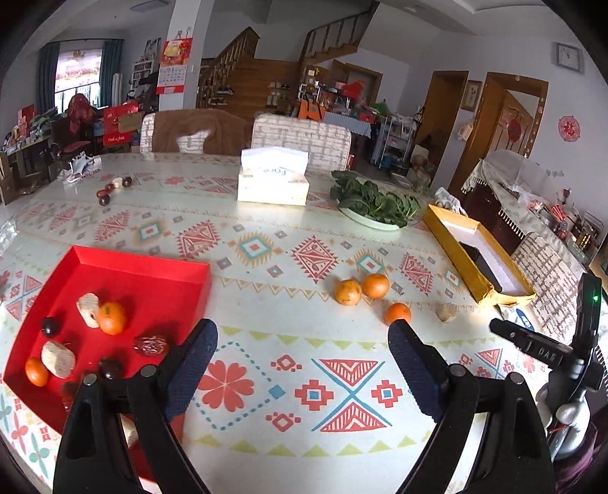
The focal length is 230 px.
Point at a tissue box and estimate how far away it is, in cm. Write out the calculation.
Position in the image: (258, 186)
Edges: (238, 183), (307, 192)
Apparent size = sqrt((307 - 238)^2 + (192 - 183)^2) = 70 px
Physical size ≈ 13.5 cm
Distance from the camera = focal length * physical size / apparent size = 230 * 13.5 / 70 = 44.4 cm
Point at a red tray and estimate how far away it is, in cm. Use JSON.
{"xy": [163, 295], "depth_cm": 24.0}
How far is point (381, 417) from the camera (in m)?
0.182
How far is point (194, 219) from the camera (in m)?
0.373
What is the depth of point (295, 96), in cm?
239.1
